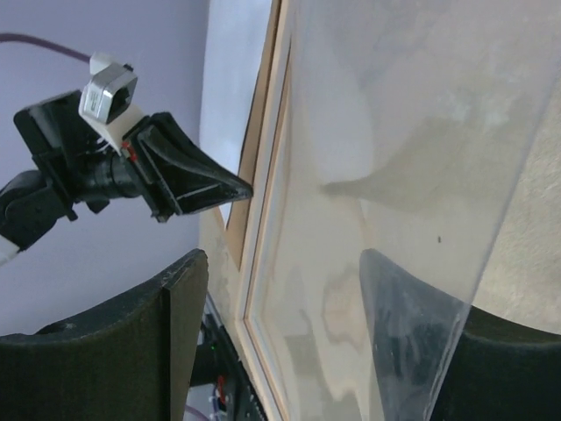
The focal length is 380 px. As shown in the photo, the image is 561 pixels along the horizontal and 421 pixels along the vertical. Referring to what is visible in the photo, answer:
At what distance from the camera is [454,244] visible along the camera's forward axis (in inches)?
7.28

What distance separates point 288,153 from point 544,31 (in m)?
0.241

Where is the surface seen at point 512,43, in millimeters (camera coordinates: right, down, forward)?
(96, -69, 155)

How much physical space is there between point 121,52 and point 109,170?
0.404 meters

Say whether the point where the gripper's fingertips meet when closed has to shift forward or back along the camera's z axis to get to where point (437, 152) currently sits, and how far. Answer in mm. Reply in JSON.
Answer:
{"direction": "forward", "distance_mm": 44}

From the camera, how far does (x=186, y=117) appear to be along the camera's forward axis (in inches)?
30.35

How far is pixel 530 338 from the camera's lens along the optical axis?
59mm

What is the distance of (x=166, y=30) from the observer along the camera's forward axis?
71.7 centimetres

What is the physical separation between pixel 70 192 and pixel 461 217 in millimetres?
401

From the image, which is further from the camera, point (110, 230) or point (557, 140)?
point (110, 230)

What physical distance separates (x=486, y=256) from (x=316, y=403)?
8.79 inches

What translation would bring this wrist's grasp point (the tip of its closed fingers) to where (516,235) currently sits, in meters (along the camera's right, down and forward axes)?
(0.096, -0.007, 0.005)

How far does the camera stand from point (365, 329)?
0.836 feet

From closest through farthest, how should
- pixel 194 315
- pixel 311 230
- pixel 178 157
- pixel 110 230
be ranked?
1. pixel 194 315
2. pixel 311 230
3. pixel 178 157
4. pixel 110 230

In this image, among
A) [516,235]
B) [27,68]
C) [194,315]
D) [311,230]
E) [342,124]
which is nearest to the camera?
[194,315]

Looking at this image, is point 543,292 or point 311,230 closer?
point 543,292

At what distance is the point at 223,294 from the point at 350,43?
1.499 feet

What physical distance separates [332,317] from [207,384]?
1.423 ft

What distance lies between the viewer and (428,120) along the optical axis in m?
0.200

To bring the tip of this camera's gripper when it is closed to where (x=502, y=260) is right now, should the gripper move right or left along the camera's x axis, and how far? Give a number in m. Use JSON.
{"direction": "right", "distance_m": 0.094}

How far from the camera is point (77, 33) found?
0.672 meters

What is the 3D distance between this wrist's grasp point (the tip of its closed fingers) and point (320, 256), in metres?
0.167

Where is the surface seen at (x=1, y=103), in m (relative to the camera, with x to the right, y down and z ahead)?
(-0.480, -0.184, 0.660)

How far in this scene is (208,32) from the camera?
69.1 cm

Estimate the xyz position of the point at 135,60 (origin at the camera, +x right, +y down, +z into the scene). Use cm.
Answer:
(-27.0, -27.9, 71.4)

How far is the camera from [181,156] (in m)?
0.385
